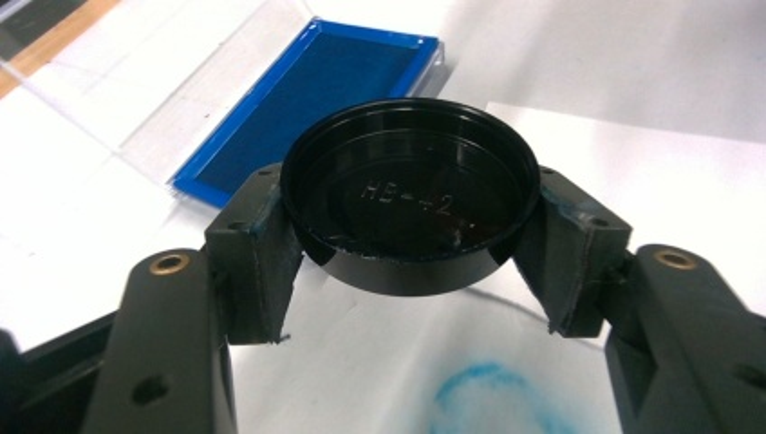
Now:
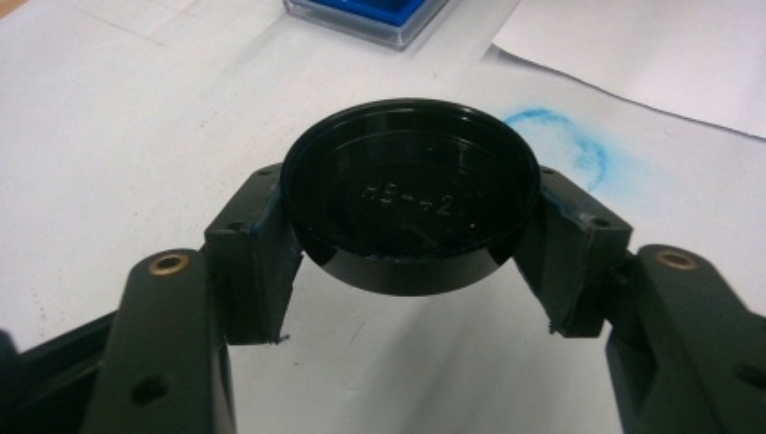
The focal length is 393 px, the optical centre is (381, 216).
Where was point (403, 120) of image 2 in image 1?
moved
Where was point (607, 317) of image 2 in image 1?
on the gripper
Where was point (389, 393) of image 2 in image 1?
out of view
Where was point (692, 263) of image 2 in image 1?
on the gripper
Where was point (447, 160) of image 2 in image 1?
moved
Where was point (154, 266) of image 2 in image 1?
on the gripper
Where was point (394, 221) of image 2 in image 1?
moved
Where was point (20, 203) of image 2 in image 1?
out of view
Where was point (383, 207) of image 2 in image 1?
moved
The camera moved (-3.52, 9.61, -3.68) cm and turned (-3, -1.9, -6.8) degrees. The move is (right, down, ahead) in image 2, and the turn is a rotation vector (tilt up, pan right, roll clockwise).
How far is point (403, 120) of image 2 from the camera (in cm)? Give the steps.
Same point in image 1: it moved, so can't triangulate
Depth by eye ≈ 11.0 cm
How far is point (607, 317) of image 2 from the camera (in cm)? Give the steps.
Same point in image 1: it moves with the camera, so can't triangulate
Depth by eye ≈ 7.8 cm
